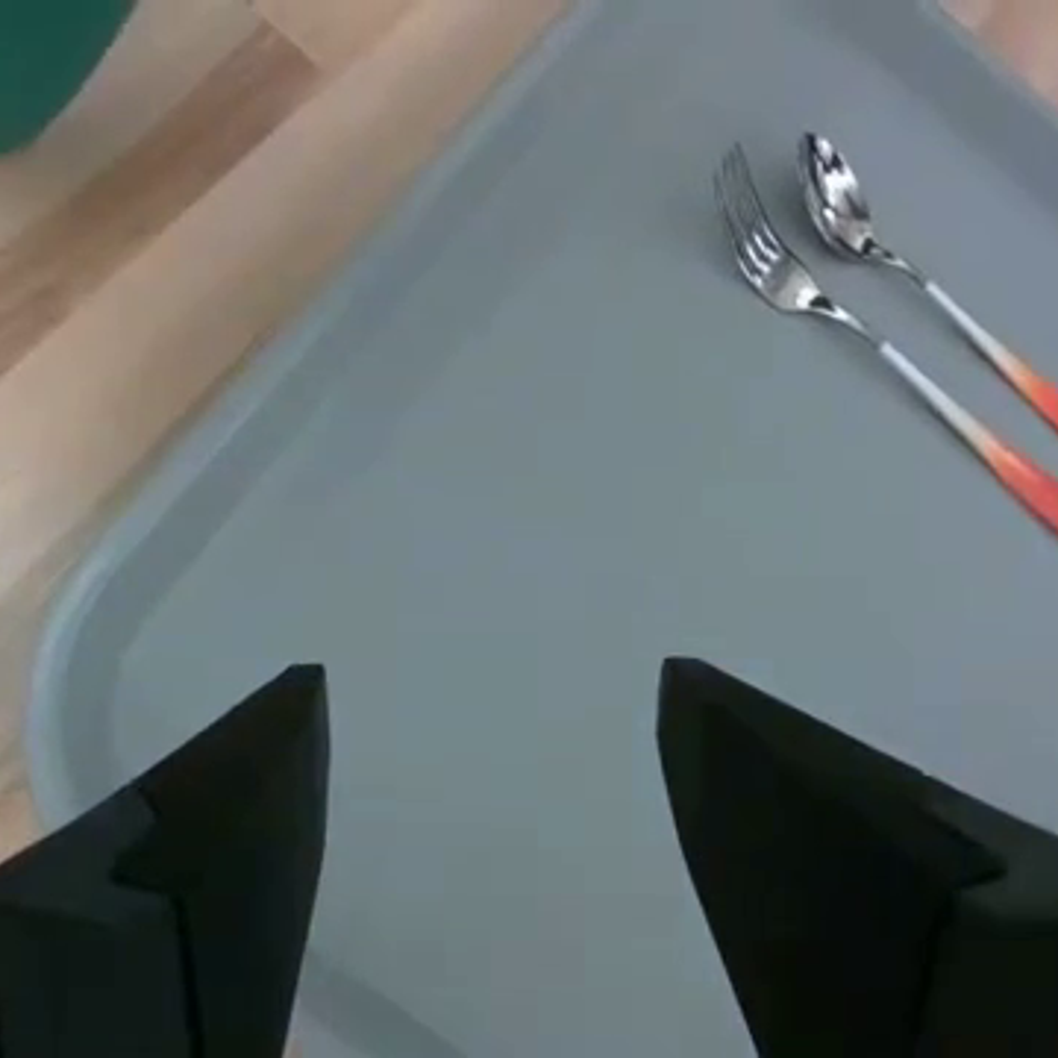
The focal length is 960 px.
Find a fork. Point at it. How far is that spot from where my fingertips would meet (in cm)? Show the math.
Where the fingertips would meet: pixel (494, 705), depth ≈ 11.0 cm
Fork: pixel (780, 277), depth ≈ 35.8 cm
Ahead = object depth - fingertip depth = 35.8 - 11.0 = 24.8 cm
Right of the fingertips ≈ 13.1 cm
Down from the fingertips ≈ -11.8 cm
Straight-line distance = sqrt(ahead^2 + right^2 + down^2) = sqrt(24.8^2 + 13.1^2 + (-11.8)^2) = 30.4 cm
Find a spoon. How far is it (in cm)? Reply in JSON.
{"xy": [830, 186], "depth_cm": 36.3}
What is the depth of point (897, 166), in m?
0.39
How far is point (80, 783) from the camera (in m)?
0.24
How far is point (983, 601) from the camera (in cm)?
35.2
